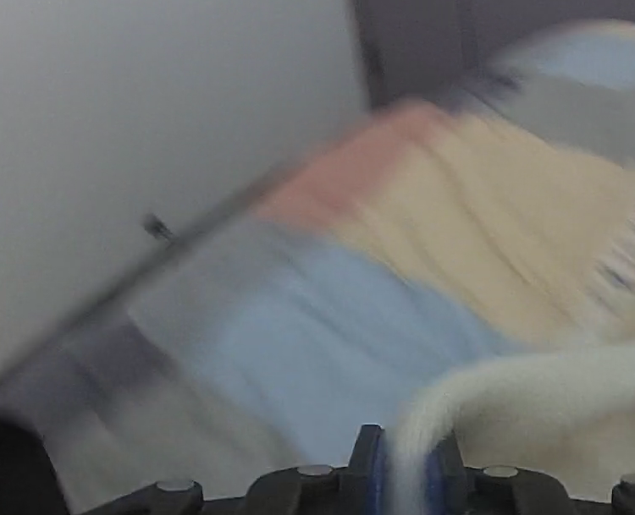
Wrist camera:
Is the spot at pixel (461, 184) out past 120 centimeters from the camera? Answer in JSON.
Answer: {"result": false}
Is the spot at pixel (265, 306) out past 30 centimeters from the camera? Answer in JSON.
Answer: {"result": true}
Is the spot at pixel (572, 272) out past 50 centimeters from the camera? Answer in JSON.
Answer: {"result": false}
